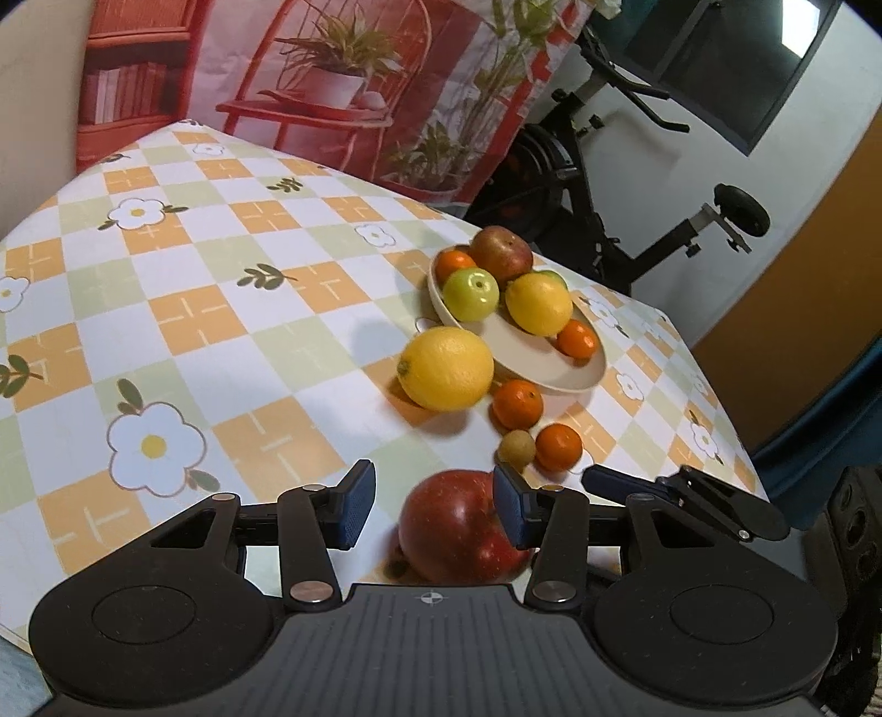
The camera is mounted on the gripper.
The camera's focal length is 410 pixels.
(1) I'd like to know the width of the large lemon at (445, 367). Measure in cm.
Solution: 6.2
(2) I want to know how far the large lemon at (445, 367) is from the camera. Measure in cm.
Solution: 24.8
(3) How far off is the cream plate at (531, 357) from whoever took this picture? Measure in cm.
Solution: 37.4
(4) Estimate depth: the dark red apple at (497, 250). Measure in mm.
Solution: 378
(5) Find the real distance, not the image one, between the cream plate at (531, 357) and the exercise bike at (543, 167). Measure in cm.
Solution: 115.6
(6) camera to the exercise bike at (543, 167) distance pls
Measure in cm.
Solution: 125.6
